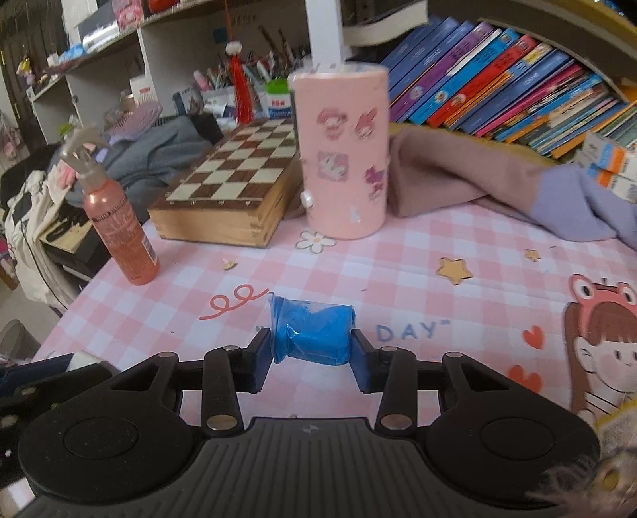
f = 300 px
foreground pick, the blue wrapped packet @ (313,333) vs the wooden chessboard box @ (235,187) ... the blue wrapped packet
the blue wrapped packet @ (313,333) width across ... 0.037 m
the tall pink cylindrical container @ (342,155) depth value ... 0.238 m
